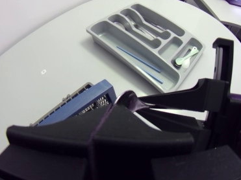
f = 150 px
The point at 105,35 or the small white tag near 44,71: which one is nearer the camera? The small white tag near 44,71.
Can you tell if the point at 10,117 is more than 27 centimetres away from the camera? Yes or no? Yes.
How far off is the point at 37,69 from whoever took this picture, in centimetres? 45.6 centimetres.
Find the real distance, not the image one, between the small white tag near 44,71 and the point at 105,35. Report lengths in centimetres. 26.4 centimetres.
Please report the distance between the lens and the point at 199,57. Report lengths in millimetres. 486 millimetres.
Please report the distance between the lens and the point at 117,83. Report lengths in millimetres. 432 millimetres.
